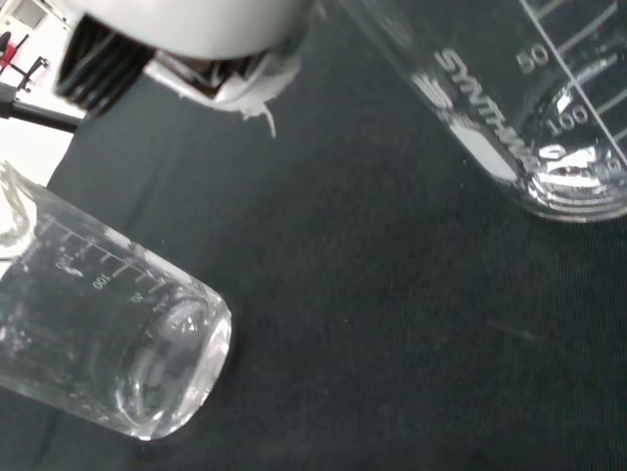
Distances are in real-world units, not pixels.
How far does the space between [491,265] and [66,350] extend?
0.14 metres

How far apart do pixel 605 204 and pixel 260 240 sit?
0.15 metres

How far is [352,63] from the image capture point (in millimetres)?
288

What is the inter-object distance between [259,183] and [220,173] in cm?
4.5

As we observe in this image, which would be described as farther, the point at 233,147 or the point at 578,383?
the point at 233,147

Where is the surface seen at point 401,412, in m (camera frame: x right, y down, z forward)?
(0.023, 0.048, 0.163)

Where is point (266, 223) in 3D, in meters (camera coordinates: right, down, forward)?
(-0.022, -0.006, 0.265)

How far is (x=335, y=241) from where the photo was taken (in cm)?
22.3

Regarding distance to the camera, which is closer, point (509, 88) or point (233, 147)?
point (509, 88)

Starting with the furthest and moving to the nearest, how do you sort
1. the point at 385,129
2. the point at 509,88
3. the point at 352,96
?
the point at 352,96 → the point at 385,129 → the point at 509,88

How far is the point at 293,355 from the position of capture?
0.21m

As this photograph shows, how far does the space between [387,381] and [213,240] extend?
0.14 m

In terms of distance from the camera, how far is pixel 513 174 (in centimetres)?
14.4

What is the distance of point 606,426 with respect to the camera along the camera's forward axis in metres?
0.13

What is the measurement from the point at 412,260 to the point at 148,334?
0.10 metres

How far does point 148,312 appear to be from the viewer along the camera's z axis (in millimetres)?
216

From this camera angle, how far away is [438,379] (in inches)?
6.33

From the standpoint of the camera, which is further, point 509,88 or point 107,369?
point 107,369

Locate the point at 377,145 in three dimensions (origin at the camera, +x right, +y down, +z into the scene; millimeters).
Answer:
(24, -36, 238)

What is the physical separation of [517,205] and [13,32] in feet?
23.05

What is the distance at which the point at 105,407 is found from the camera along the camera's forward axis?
0.696 ft

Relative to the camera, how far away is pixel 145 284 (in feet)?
0.71

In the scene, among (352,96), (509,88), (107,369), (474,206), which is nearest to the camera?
(509,88)
